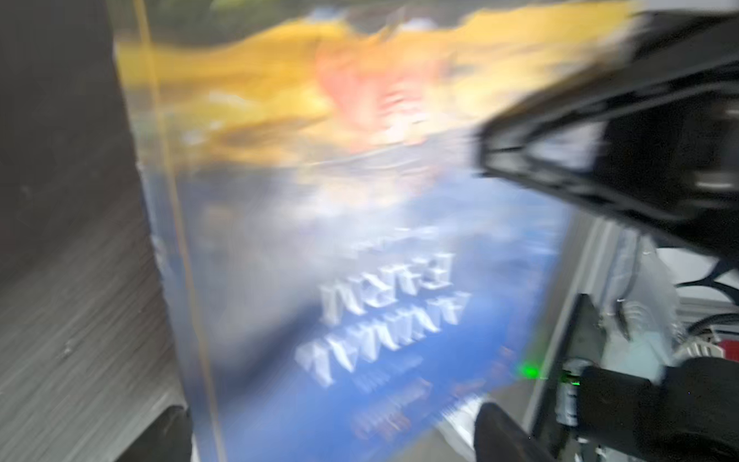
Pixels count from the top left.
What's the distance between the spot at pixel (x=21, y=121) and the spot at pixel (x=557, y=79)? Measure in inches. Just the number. 7.6
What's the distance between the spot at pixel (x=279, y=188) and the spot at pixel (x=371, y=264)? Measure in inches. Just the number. 1.6
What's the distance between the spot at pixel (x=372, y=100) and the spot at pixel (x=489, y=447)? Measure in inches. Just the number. 3.4
